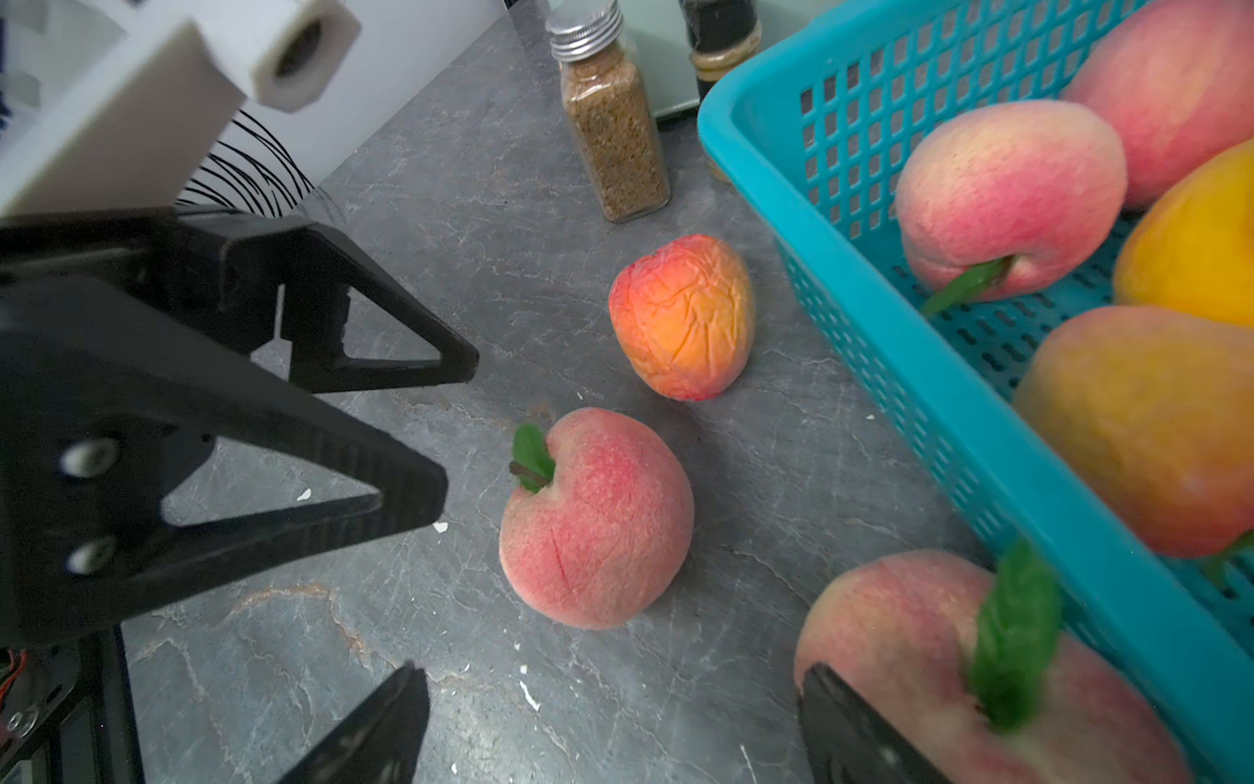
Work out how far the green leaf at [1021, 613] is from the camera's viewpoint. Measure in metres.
It's 0.098 m away.
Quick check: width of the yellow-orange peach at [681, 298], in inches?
It measures about 2.5 in.
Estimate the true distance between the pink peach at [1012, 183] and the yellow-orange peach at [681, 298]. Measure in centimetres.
Estimated: 12.2 cm.
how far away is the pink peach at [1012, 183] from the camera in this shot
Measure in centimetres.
It's about 15.6 cm away.
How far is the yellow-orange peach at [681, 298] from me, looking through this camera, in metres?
Roughly 0.187 m from the viewpoint.
